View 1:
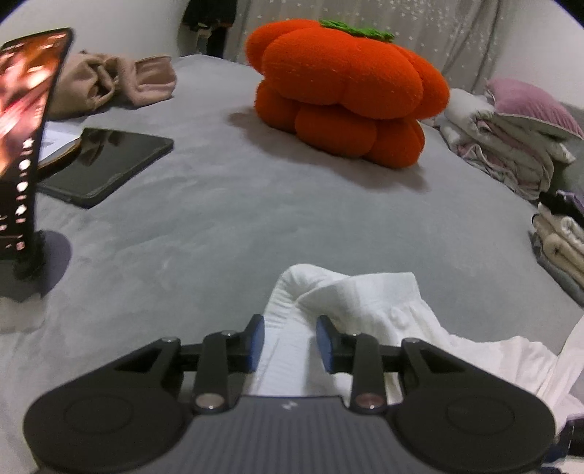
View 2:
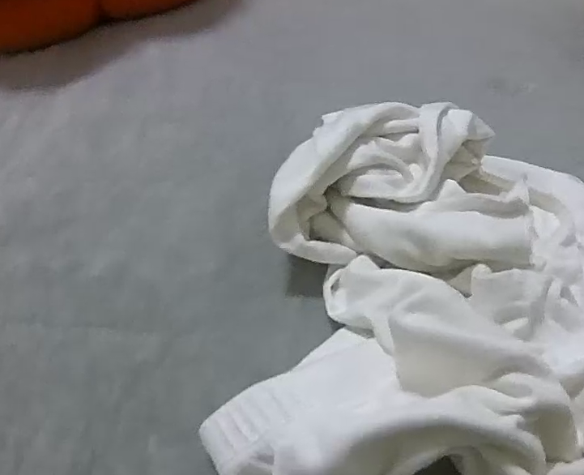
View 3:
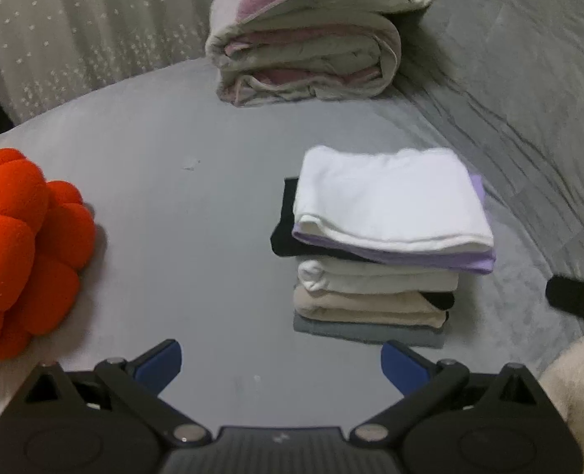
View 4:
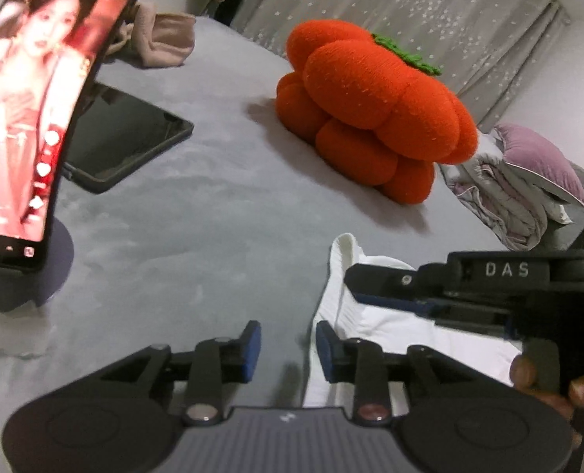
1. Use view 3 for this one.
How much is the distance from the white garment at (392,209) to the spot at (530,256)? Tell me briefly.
Around 355 millimeters, point to point.
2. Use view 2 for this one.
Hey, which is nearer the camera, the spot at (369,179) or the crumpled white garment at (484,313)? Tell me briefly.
Going with the crumpled white garment at (484,313).
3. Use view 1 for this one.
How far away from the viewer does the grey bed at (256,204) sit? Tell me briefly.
About 267 millimeters.
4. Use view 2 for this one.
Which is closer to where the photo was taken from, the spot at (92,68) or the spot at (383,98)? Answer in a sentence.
The spot at (383,98) is nearer the lens.
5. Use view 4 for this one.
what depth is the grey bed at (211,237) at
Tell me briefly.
218 millimeters.
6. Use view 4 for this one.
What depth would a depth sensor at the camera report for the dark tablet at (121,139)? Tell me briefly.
235 millimeters or so.
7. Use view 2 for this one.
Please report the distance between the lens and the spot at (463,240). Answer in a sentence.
Its depth is about 243 millimeters.
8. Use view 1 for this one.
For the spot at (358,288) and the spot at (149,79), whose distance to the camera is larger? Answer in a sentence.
It's the spot at (149,79).
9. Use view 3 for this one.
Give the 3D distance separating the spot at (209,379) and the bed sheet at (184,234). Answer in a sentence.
It's about 242 millimeters.
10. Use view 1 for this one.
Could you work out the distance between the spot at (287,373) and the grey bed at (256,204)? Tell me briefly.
Roughly 173 millimeters.
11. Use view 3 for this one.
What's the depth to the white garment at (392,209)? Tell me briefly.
Estimated at 279 millimeters.
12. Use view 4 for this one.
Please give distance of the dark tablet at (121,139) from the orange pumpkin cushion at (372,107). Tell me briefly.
Somewhere around 295 millimeters.
